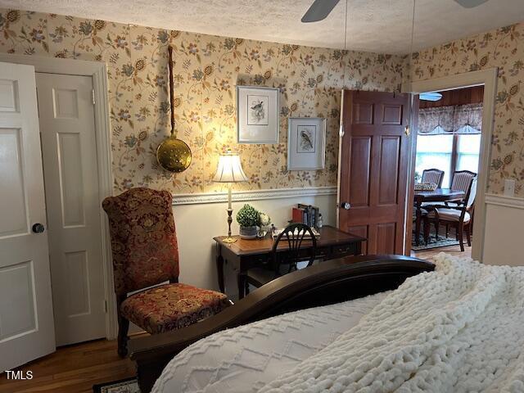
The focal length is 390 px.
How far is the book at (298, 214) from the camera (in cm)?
353.9
